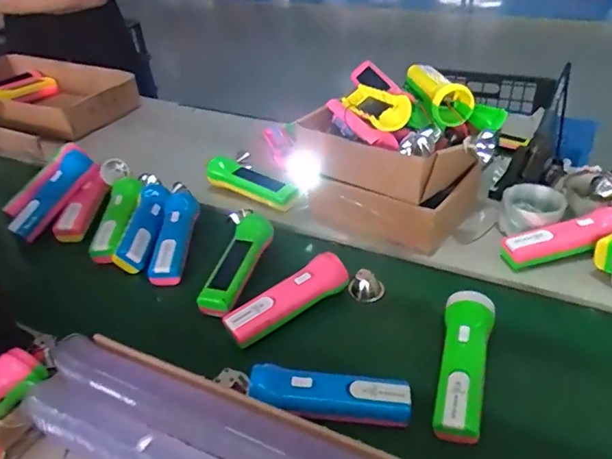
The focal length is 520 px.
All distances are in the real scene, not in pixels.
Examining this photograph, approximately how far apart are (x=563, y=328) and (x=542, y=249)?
0.358ft

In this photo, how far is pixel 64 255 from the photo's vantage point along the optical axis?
2.786ft

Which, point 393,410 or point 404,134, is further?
point 404,134

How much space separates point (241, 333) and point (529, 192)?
0.460 m

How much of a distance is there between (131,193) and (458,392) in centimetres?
57.1

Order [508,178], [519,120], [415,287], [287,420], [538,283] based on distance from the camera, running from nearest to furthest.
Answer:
[287,420], [538,283], [415,287], [508,178], [519,120]

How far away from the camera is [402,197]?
69.3cm

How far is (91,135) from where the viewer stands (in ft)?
3.612

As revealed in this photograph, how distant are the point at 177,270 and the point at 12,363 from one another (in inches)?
8.63

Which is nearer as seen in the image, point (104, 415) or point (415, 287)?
point (104, 415)

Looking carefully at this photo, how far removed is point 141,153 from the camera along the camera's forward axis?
1.221 meters

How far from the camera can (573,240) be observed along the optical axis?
26.23 inches

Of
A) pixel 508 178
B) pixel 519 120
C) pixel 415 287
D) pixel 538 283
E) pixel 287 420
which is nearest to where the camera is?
pixel 287 420

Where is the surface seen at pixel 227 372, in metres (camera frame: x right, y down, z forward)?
(-0.082, 0.148, 0.539)

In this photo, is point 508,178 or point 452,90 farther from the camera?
point 508,178

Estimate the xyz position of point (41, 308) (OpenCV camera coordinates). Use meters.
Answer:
(-0.464, 0.139, 0.915)

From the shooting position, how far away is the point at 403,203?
2.294 feet

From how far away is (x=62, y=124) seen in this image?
1.057m

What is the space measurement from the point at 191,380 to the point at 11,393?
186mm

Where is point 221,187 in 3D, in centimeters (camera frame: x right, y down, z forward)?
(-13.8, -6.8, 84.4)

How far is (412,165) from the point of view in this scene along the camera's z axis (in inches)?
25.49

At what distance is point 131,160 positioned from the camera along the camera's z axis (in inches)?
47.92

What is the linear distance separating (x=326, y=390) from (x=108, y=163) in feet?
1.761
